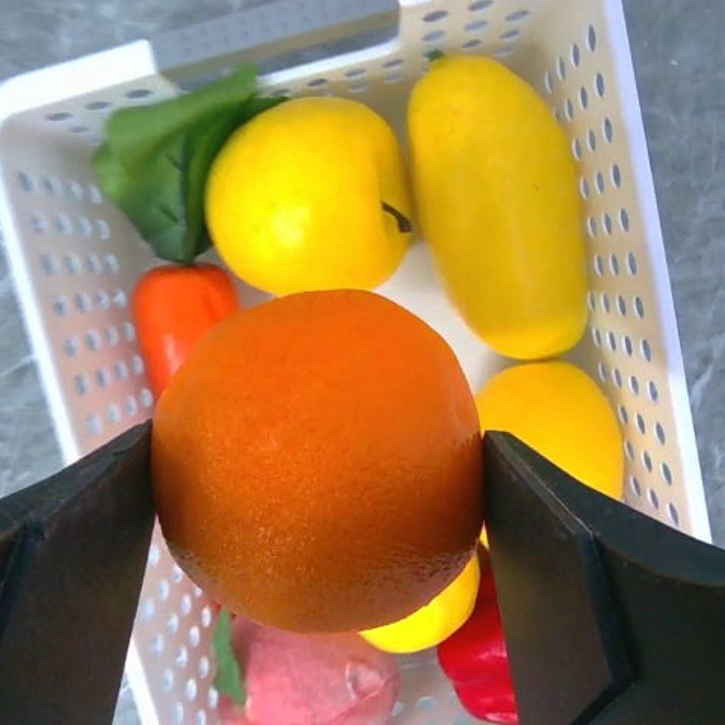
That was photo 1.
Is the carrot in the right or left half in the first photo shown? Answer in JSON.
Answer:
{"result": "left"}
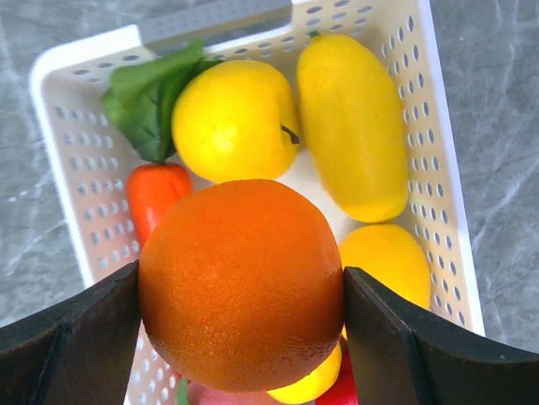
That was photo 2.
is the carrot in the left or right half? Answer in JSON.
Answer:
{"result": "left"}
